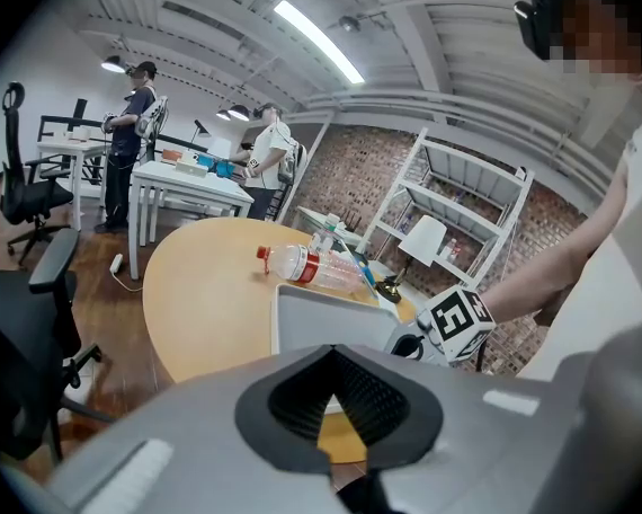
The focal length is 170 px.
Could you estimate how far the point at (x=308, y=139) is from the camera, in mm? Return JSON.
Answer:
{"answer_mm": 2909}
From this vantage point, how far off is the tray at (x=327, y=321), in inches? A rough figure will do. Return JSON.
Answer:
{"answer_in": 14}
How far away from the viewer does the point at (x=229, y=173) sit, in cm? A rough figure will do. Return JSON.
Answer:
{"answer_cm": 153}
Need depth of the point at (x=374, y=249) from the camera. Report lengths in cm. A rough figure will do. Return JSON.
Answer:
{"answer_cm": 201}
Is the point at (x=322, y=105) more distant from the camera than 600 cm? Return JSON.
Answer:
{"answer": false}
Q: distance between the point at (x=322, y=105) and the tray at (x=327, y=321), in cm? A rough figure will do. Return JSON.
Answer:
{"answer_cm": 361}
